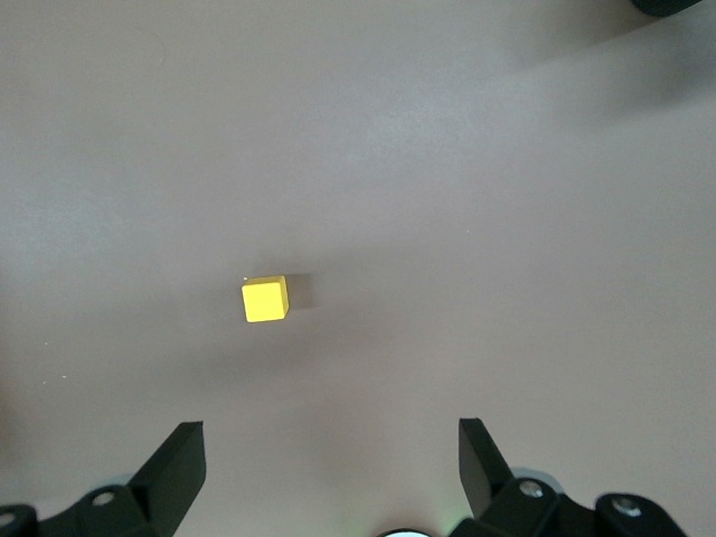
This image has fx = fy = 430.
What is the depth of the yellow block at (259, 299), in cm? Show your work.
Physical span ≈ 5.4 cm
Edge pixels: (244, 301), (286, 296)
Span in the image = sqrt((286 - 244)^2 + (301 - 296)^2) = 42 px
Distance = focal length * physical span / span in the image = 430 * 5.4 / 42 = 55.3 cm
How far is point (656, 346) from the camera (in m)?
0.61
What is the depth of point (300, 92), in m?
0.55
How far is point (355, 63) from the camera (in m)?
0.54
